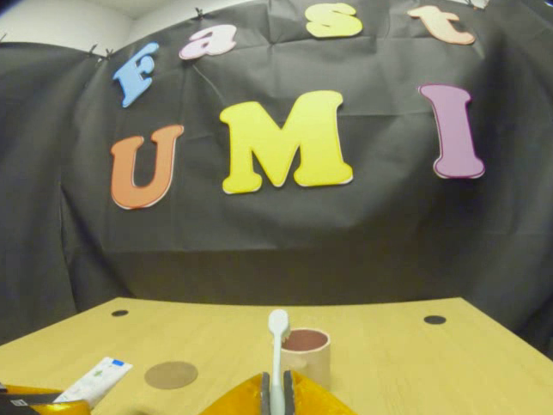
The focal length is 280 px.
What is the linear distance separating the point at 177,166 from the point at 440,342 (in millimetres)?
860

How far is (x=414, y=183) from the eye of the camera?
631 mm

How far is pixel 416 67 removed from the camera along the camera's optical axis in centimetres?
66.2

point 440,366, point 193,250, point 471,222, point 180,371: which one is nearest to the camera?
point 440,366

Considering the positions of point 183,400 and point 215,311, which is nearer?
point 183,400

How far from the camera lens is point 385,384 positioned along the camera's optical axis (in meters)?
0.299

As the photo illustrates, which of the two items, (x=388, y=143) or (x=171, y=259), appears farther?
(x=171, y=259)

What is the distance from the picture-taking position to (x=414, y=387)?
275mm

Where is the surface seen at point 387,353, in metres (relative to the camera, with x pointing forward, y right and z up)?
(0.395, 0.201, -0.286)

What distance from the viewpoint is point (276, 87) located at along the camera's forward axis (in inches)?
30.10

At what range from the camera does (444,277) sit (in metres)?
0.628

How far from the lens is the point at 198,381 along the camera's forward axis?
0.338 meters

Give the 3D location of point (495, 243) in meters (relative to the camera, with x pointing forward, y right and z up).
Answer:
(0.572, 0.595, -0.078)

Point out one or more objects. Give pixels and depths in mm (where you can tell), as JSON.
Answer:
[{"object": "flat brown round coaster", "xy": [172, 374], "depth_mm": 354}, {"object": "toothbrush", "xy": [278, 350]}]

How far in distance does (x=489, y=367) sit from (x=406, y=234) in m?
0.426

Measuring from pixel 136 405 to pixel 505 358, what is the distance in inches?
24.00

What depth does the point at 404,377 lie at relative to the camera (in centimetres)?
30.9

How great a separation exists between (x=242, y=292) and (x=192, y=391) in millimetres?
437
